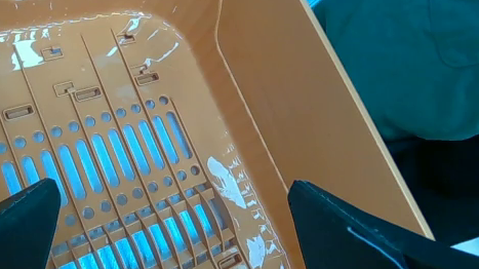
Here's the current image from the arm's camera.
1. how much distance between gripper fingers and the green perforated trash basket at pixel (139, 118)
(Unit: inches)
Green perforated trash basket not visible.
2. Along the tool's pointing axis, how far past the tip is the orange basket at pixel (313, 93) in inches?
6.0
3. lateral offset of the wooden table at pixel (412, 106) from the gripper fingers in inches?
Wooden table not found.
